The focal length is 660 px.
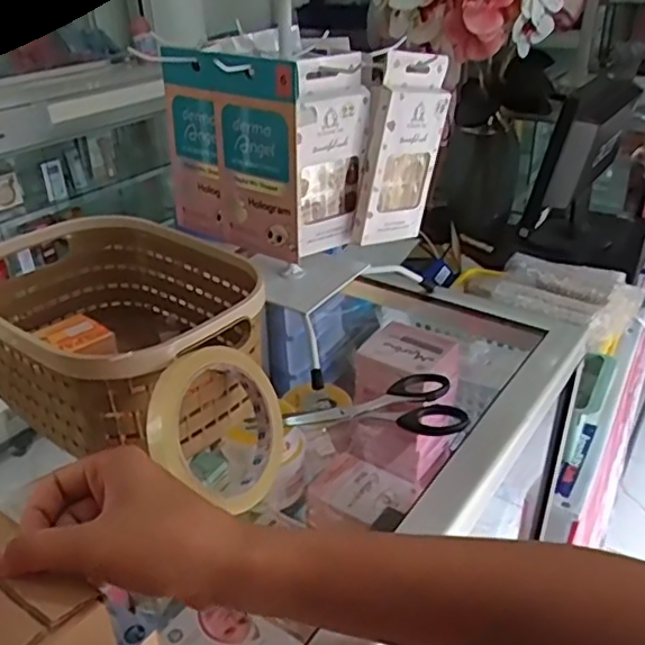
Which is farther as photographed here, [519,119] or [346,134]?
[519,119]

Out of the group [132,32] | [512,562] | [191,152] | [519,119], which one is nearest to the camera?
[512,562]

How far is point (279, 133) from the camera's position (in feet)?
1.506

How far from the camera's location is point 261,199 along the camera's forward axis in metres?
0.494

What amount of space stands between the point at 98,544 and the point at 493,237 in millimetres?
1171

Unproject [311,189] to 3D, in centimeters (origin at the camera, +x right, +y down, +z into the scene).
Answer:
(-0.8, -10.0, 49.6)

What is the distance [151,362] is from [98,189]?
6.234 ft

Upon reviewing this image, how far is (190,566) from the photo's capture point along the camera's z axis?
0.921 ft

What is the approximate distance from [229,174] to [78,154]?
67.14 inches

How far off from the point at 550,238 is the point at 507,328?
1.935 feet

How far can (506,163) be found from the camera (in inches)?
50.94

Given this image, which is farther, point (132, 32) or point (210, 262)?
point (132, 32)

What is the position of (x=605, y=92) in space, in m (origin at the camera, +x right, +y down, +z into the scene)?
(0.438, -0.356, 1.028)

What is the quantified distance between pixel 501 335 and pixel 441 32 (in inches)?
30.65

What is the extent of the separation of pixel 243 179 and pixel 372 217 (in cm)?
10.2

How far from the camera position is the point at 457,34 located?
3.779ft

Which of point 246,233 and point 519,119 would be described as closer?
point 246,233

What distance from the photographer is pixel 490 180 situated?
1304 millimetres

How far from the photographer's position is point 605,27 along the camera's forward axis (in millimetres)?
1458

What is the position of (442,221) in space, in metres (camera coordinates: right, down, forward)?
(0.228, -0.191, 1.264)

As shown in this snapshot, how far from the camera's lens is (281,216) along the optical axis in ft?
1.603

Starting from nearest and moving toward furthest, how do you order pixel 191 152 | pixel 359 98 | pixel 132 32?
1. pixel 359 98
2. pixel 191 152
3. pixel 132 32

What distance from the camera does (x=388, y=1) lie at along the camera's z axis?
120.5cm
